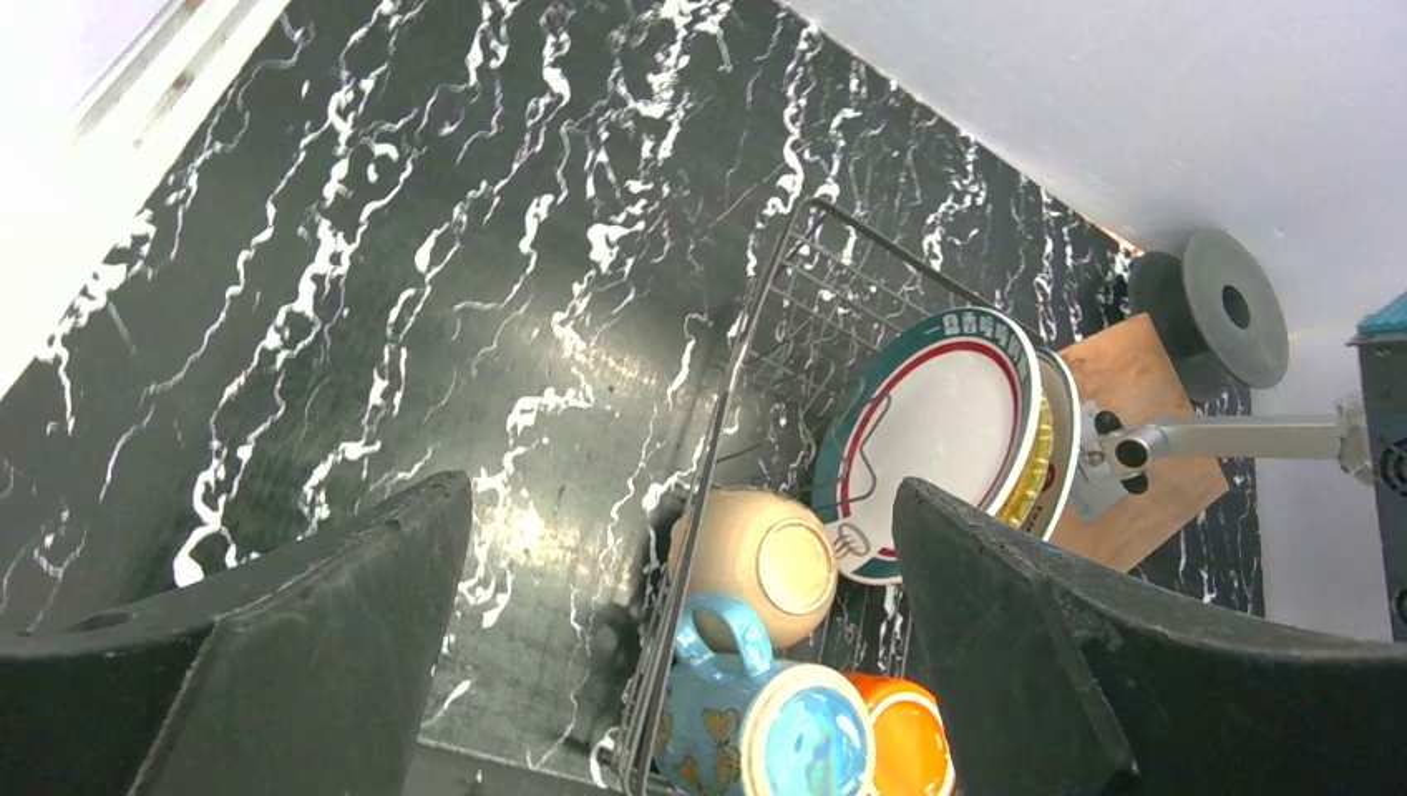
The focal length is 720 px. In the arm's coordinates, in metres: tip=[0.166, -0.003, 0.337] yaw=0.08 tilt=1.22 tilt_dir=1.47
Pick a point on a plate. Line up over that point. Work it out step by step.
Plate: at (934, 423)
Going straight down, the gripper lands at: (437, 577)
Gap right in the picture ≈ 0.288 m
Gap up in the picture ≈ 0.103 m
Picture right, in the arm's axes = (cos(yaw), sin(yaw)) = (cos(0.08), sin(0.08)) = (0.997, 0.080)
Picture up, in the arm's axes = (-sin(yaw), cos(yaw)) = (-0.080, 0.997)
Move = gap right × picture right + gap up × picture up = 0.288 × (0.997, 0.080) + 0.103 × (-0.080, 0.997) = (0.279, 0.126) m
Target = tip + move = (0.166, -0.003) + (0.279, 0.126) = (0.445, 0.123) m
Distance to move = √(0.279² + 0.126²) = 0.306 m
Lined up to begin with (within 0.02 m)? 0.306 ≥ 0.02, so no
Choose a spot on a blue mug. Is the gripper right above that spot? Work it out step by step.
Blue mug: at (764, 722)
Going straight down, the gripper lands at: (437, 577)
Gap right in the picture ≈ 0.140 m
Gap up in the picture ≈ -0.071 m
Picture right, in the arm's axes = (cos(yaw), sin(yaw)) = (cos(0.08), sin(0.08)) = (0.997, 0.080)
Picture up, in the arm's axes = (-sin(yaw), cos(yaw)) = (-0.080, 0.997)
Move = gap right × picture right + gap up × picture up = 0.140 × (0.997, 0.080) + (-0.071) × (-0.080, 0.997) = (0.145, -0.060) m
Target = tip + move = (0.166, -0.003) + (0.145, -0.060) = (0.311, -0.063) m
Distance to move = √(0.145² + (-0.060)²) = 0.157 m
Lined up (within 0.02 m)? 0.157 ≥ 0.02, so no
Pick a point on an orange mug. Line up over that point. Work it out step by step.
Orange mug: at (906, 737)
Going straight down, the gripper lands at: (437, 577)
Gap right in the picture ≈ 0.258 m
Gap up in the picture ≈ -0.089 m
Picture right, in the arm's axes = (cos(yaw), sin(yaw)) = (cos(0.08), sin(0.08)) = (0.997, 0.080)
Picture up, in the arm's axes = (-sin(yaw), cos(yaw)) = (-0.080, 0.997)
Move = gap right × picture right + gap up × picture up = 0.258 × (0.997, 0.080) + (-0.089) × (-0.080, 0.997) = (0.264, -0.068) m
Target = tip + move = (0.166, -0.003) + (0.264, -0.068) = (0.430, -0.071) m
Distance to move = √(0.264² + (-0.068)²) = 0.273 m
Lined up to begin with (within 0.02 m)? 0.273 ≥ 0.02, so no
